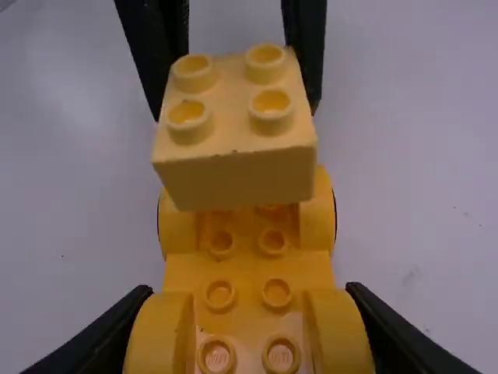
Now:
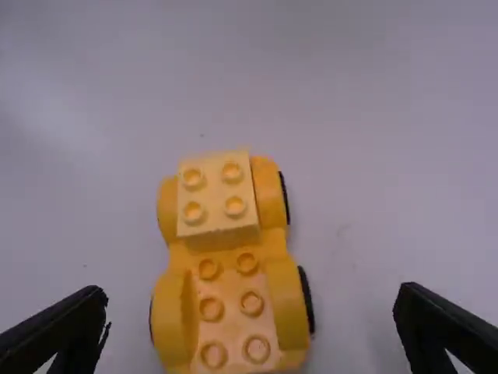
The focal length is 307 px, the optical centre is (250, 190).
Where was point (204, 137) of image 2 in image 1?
hidden
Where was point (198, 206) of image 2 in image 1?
moved
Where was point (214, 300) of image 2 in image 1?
[224, 344]
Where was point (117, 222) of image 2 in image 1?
[106, 217]
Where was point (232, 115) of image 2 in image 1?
hidden
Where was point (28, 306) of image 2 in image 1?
out of view
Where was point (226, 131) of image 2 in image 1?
hidden
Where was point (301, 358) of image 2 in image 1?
out of view
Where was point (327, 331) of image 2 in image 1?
out of view
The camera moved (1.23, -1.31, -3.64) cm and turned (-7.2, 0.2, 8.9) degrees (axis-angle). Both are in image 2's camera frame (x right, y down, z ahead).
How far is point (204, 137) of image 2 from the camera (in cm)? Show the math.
Match in image 1: hidden, so can't triangulate
Depth by eye: about 19.3 cm
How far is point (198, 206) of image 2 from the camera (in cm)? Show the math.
Match in image 1: it moved, so can't triangulate
Depth by eye: about 12.1 cm
